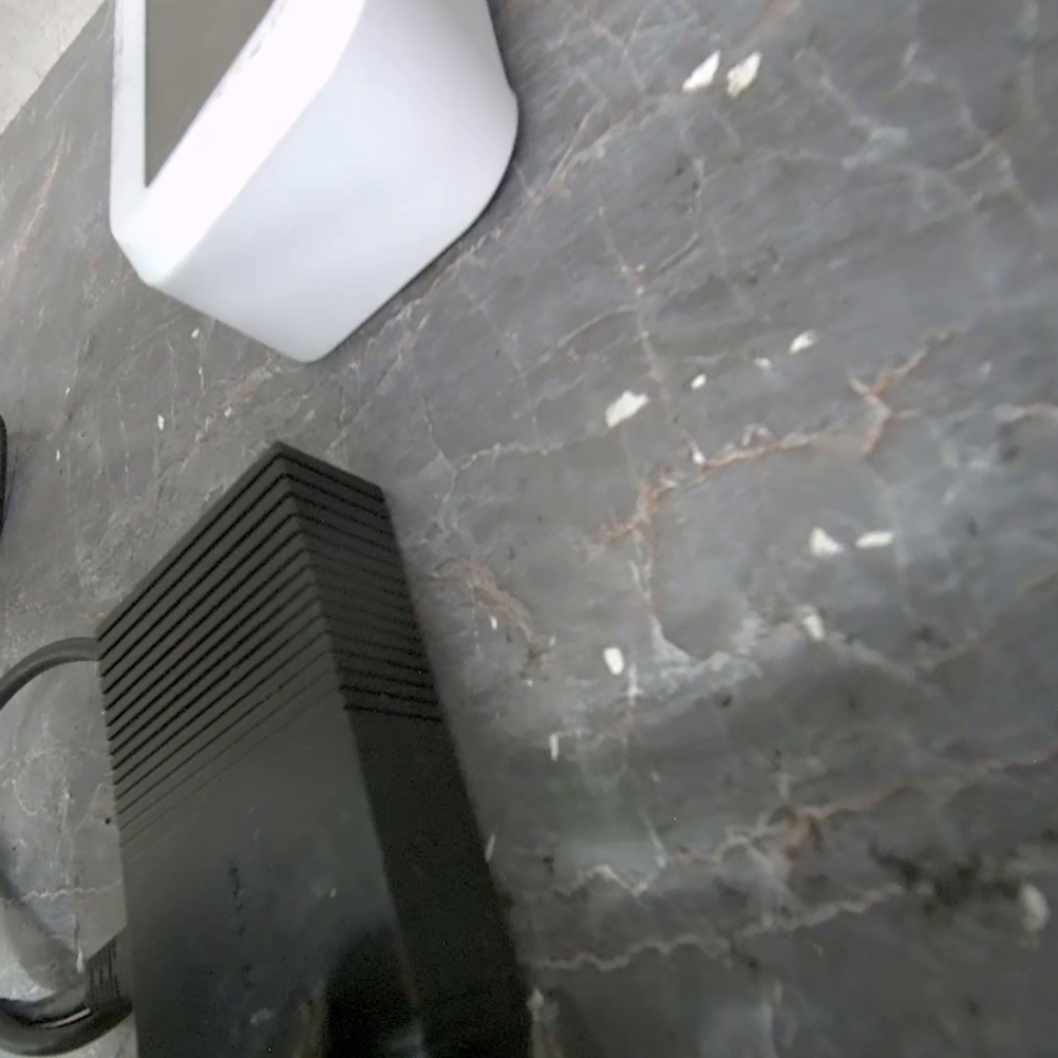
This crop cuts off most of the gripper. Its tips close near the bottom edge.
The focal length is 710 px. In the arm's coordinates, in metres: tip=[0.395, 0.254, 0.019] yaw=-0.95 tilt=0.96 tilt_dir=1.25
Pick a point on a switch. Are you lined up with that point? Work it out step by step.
Switch: at (284, 699)
Going straight down, the gripper lands at: (427, 1025)
Offset right in the picture ≈ -0.018 m
Offset up in the picture ≈ 0.041 m
Picture right, in the arm's axes = (cos(yaw), sin(yaw)) = (cos(-0.95), sin(-0.95)) = (0.582, -0.813)
Picture up, in the arm's axes = (-sin(yaw), cos(yaw)) = (0.813, 0.582)
Move = offset right × picture right + offset up × picture up = -0.018 × (0.582, -0.813) + 0.041 × (0.813, 0.582) = (0.023, 0.038) m
New position = tip + move = (0.395, 0.254) + (0.023, 0.038) = (0.418, 0.292) m
Length of the move = √(0.023² + 0.038²) = 0.044 m
Lined up (within 0.02 m)? 0.044 ≥ 0.02, so no
